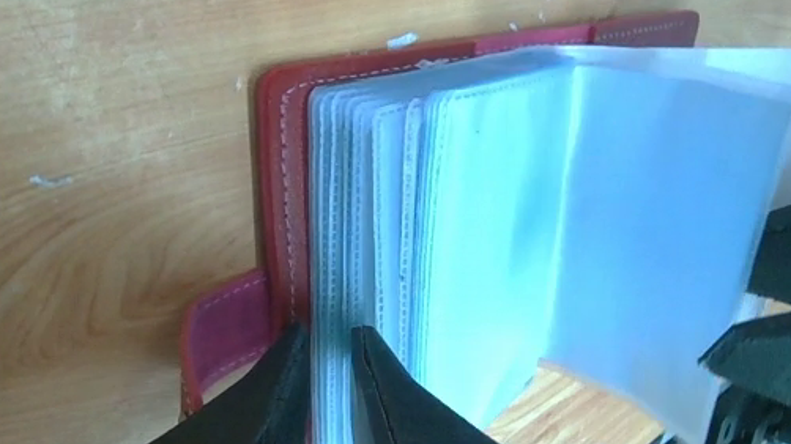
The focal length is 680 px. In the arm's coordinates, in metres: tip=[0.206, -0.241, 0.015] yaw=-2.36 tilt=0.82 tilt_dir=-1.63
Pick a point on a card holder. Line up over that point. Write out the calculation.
Card holder: at (235, 318)
Spot straight below the gripper: (324, 334)
Offset right in the picture ≈ -0.019 m
Offset up in the picture ≈ 0.006 m
Picture right, in the arm's axes = (cos(yaw), sin(yaw)) = (cos(-2.36), sin(-2.36)) = (-0.710, -0.704)
Picture up, in the arm's axes = (-sin(yaw), cos(yaw)) = (0.704, -0.710)
Move = offset right · picture right + offset up · picture up = -0.019 · (-0.710, -0.704) + 0.006 · (0.704, -0.710) = (0.018, 0.009) m
Target = tip + move = (0.206, -0.241) + (0.018, 0.009) = (0.224, -0.232) m
Length of the move = √(0.018² + 0.009²) = 0.02012 m
Lined up before the move (within 0.02 m)? 0.02012 ≥ 0.02, so no
